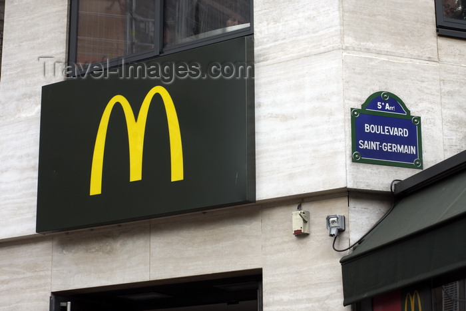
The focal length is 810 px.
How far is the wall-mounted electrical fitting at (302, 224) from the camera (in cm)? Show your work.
Edge pixels: (300, 210), (300, 234)
Actual size ≈ 21.9 cm
Size in the image = 234 - 210 = 24 px
Depth = focal length · actual size / size in the image = 810 · 21.9 / 24 = 739.1 cm
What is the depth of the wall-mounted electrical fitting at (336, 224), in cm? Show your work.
Edge pixels: (335, 214), (335, 236)
Actual size ≈ 19.2 cm
Size in the image = 236 - 214 = 22 px
Depth = focal length · actual size / size in the image = 810 · 19.2 / 22 = 706.9 cm
